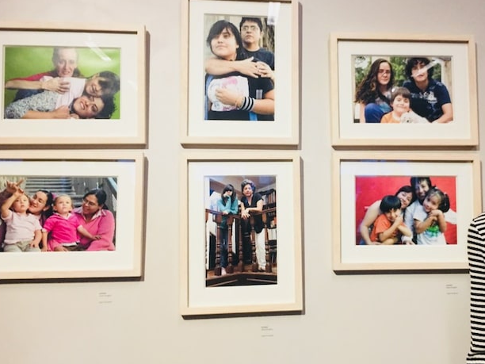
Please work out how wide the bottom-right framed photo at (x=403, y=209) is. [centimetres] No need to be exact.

roughly 45 centimetres

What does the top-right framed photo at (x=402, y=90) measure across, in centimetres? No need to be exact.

roughly 45 centimetres

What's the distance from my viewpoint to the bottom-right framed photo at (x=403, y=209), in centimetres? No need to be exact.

roughly 175 centimetres

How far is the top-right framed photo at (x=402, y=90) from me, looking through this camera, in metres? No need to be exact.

roughly 1.77 metres

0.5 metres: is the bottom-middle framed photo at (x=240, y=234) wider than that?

no

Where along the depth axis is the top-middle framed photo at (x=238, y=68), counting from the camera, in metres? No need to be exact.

roughly 1.72 metres

